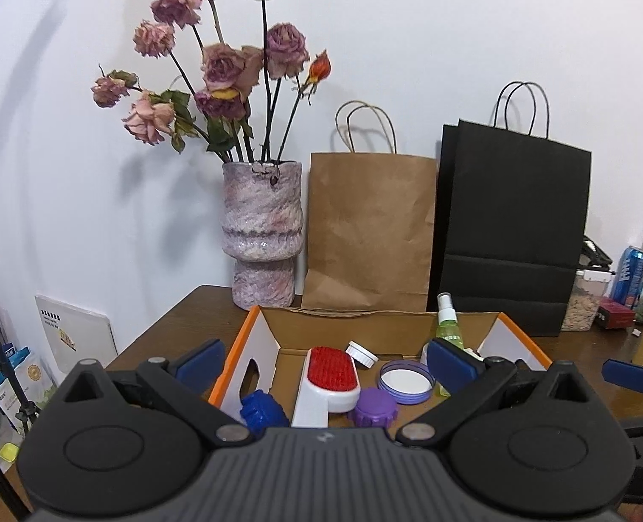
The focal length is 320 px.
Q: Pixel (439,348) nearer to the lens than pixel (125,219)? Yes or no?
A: Yes
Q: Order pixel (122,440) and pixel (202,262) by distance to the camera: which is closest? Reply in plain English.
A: Pixel (122,440), I think.
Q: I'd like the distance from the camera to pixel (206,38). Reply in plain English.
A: Around 18.8in.
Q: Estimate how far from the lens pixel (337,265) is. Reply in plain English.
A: The depth is 20.5in.
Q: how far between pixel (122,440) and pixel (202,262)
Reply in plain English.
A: Looks like 24.4in.
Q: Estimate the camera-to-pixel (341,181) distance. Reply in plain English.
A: Approximately 19.5in.
